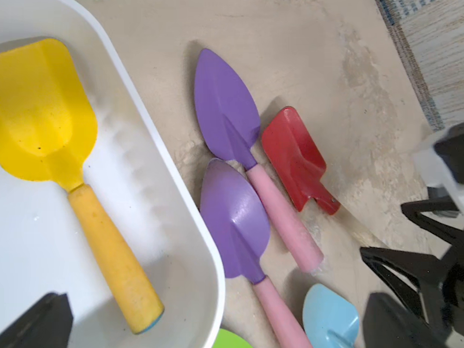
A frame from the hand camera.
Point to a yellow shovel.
(28, 111)
